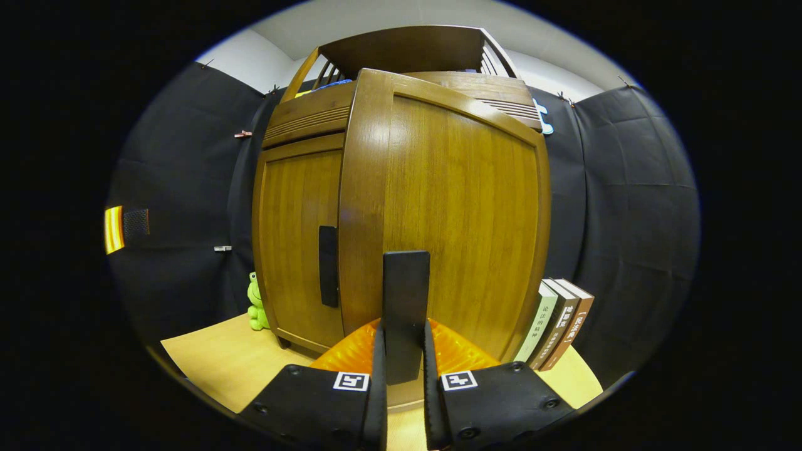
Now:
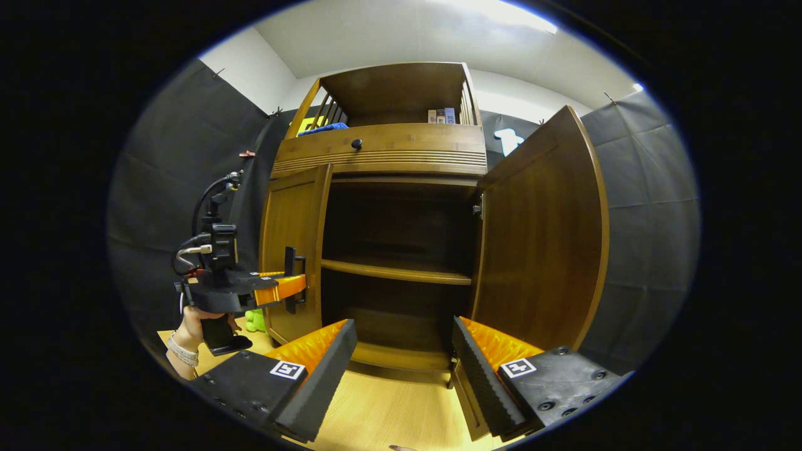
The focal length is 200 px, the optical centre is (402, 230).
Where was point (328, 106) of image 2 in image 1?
[327, 78]
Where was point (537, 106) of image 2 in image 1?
[552, 81]
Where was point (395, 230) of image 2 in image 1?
hidden
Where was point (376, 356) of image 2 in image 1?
hidden
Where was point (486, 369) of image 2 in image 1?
on the gripper
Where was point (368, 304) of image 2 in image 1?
hidden
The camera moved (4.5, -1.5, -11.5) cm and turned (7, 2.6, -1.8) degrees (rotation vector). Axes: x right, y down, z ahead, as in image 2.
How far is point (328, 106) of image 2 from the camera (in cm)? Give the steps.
In image 1: (327, 78)
Lens distortion: too large to triangulate
Estimated depth ≈ 73.2 cm
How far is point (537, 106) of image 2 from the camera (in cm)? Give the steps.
In image 1: (552, 81)
Lens distortion: too large to triangulate
Estimated depth ≈ 112.1 cm
